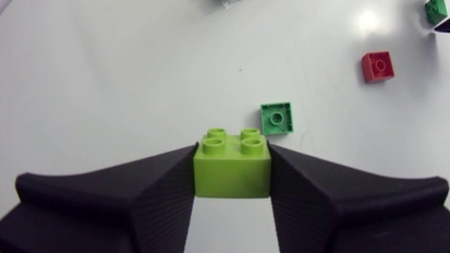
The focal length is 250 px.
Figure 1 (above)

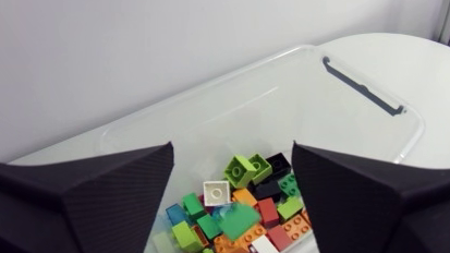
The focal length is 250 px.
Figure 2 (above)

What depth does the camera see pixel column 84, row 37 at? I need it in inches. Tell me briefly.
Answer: About 14.1 inches from the camera.
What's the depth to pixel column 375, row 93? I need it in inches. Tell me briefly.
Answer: Pixel column 375, row 93 sits about 9.3 inches away.
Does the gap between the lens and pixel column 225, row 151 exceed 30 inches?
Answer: No
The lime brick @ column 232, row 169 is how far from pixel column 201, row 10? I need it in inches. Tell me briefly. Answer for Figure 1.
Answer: roughly 9.9 inches
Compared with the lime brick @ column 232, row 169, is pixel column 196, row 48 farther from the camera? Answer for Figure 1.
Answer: Yes
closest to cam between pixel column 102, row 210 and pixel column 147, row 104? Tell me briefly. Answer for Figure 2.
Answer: Pixel column 102, row 210 is closest.
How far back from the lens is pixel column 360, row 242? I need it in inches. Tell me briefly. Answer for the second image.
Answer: About 2.3 inches.
